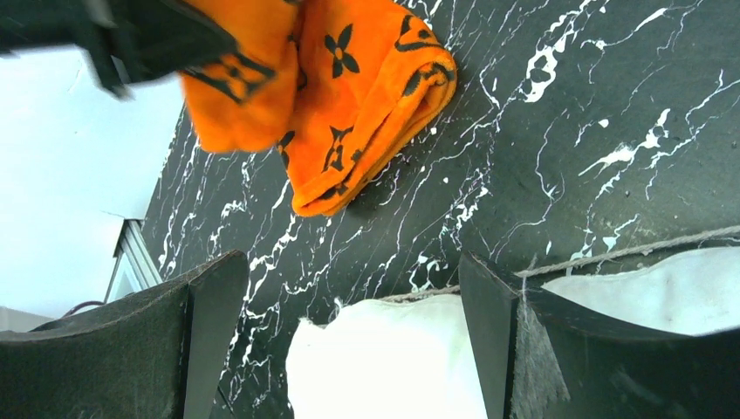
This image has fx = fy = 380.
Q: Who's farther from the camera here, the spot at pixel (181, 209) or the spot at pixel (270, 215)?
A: the spot at pixel (181, 209)
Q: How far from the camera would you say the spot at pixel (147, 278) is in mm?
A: 716 mm
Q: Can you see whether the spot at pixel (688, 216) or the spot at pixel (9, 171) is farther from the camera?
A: the spot at pixel (9, 171)
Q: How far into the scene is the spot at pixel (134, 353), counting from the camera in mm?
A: 77 mm
